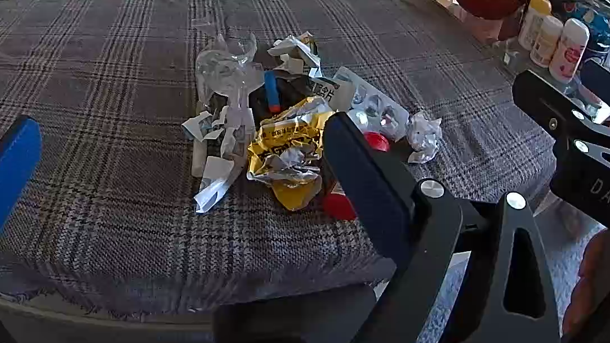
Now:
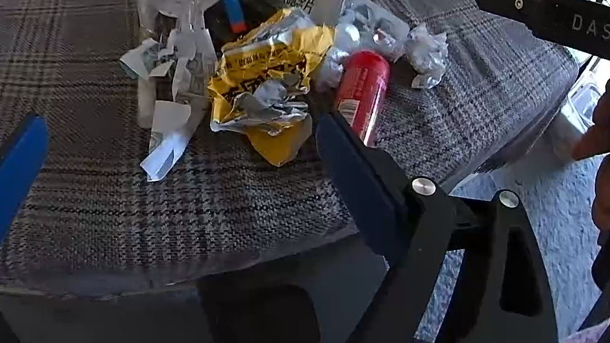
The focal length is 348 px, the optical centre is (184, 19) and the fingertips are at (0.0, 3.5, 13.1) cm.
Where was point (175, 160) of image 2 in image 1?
[218, 199]
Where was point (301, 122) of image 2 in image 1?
[313, 181]
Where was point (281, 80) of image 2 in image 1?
[300, 148]
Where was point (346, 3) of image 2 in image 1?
[361, 94]
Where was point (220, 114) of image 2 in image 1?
[254, 168]
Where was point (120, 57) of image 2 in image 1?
[182, 123]
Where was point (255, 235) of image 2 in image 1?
[269, 259]
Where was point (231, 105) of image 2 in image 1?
[263, 163]
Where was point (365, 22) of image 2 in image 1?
[375, 109]
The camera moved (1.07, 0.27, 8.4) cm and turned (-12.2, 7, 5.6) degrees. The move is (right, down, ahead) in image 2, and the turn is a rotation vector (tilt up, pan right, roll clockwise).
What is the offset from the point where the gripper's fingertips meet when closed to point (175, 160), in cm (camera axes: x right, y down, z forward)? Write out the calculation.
Same point in image 1: (218, 199)
Lens distortion: too large to triangulate
Depth by eye ≈ 20.0 cm
Right of the camera ≈ -0.5 cm
Down from the camera ≈ 8.6 cm
Offset = (right, down, depth) − fingertips = (-0.5, 8.6, 20.0) − (0.0, 3.5, 13.1) = (-0.5, 5.1, 6.9) cm
Between the fingers? no
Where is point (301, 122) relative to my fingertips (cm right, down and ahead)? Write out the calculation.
Same point in image 1: (313, 181)
Lens distortion: too large to triangulate
Depth by eye ≈ 21.0 cm
Right of the camera ≈ 7.6 cm
Down from the camera ≈ 6.7 cm
Offset = (right, down, depth) − fingertips = (7.6, 6.7, 21.0) − (0.0, 3.5, 13.1) = (7.6, 3.2, 7.9) cm
Between the fingers? no
